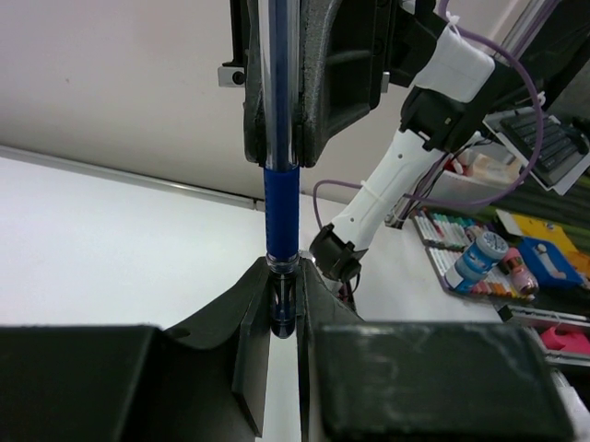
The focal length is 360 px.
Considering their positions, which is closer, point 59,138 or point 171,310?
point 171,310

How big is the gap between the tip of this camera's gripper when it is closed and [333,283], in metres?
0.50

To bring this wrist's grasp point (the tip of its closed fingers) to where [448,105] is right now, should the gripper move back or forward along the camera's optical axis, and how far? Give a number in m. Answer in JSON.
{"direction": "forward", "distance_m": 0.308}

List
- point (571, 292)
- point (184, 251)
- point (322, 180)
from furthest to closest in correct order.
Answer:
1. point (571, 292)
2. point (322, 180)
3. point (184, 251)

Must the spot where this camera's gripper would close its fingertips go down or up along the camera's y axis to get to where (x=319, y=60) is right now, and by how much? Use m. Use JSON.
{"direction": "up", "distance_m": 0.064}

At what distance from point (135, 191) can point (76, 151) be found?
7.39 inches

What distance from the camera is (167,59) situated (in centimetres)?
68.8

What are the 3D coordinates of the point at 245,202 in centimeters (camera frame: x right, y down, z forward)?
(-12.5, -4.5, 85.8)

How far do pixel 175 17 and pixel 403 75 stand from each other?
0.53m

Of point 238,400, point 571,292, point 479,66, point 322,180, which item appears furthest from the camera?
point 571,292

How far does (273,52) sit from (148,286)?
1.904 feet

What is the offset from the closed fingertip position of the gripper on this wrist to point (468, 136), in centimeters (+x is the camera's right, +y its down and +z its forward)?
(23.1, -13.0, 32.4)

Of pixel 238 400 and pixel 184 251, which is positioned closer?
pixel 238 400

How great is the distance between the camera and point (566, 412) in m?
0.03

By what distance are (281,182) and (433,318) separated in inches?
29.23

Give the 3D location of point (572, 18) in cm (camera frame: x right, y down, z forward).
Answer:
(49.9, -36.8, 65.2)

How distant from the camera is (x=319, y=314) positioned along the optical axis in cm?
8.6

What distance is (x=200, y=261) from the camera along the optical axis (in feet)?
2.20

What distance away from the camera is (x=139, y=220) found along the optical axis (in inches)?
27.29

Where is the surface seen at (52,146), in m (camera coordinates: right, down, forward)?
(-0.543, -0.164, 0.788)

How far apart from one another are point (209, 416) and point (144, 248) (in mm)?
646

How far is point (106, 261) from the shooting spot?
0.60m

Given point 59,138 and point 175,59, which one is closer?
point 175,59

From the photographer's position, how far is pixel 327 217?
2.909 feet

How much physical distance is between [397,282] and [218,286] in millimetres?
396

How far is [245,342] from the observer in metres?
0.08

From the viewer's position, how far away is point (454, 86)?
404 mm
